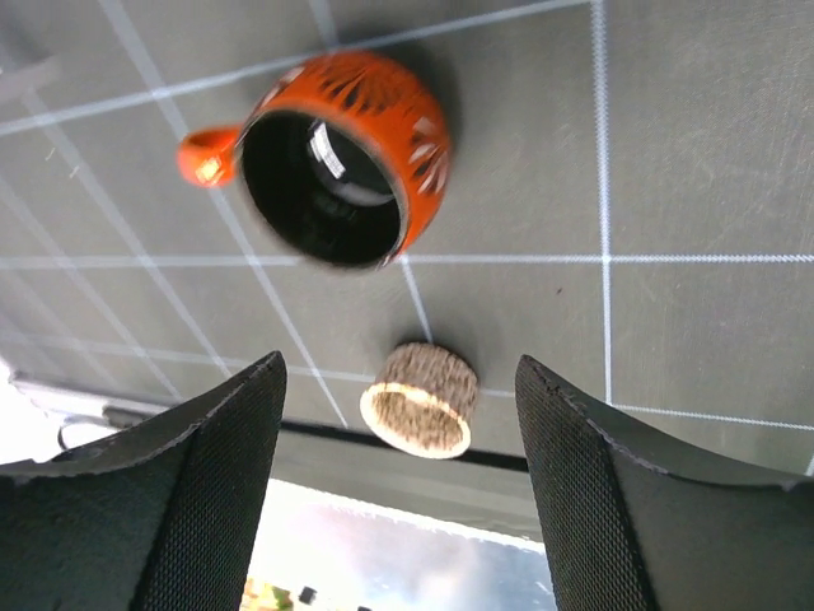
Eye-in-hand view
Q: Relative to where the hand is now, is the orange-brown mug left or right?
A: Left.
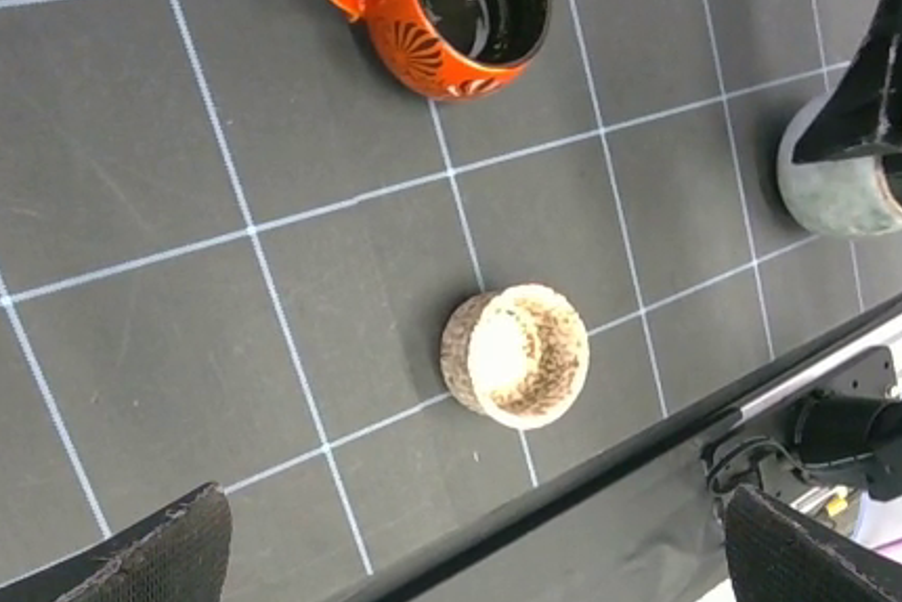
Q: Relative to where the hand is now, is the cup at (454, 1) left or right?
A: Left.
